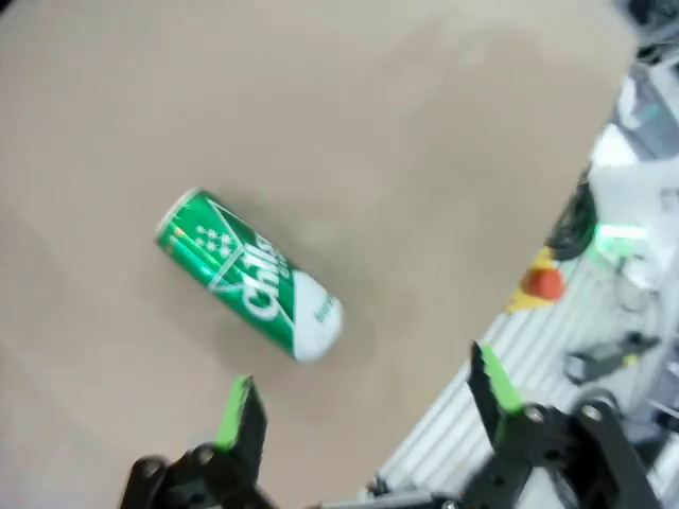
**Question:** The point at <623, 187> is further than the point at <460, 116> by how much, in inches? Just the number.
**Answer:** 4.8

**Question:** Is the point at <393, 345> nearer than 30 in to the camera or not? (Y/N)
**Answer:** Y

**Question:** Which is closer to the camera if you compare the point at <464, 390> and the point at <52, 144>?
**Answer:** point at <52, 144>

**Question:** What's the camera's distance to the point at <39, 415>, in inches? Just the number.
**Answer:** 9.8

